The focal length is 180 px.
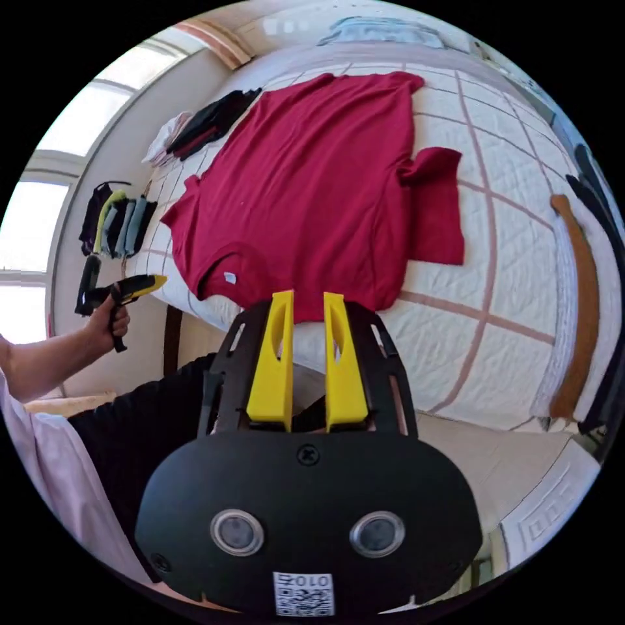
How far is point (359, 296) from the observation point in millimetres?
442

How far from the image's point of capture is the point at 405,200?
0.355 m

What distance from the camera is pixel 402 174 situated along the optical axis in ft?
1.152

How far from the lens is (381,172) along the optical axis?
0.375m
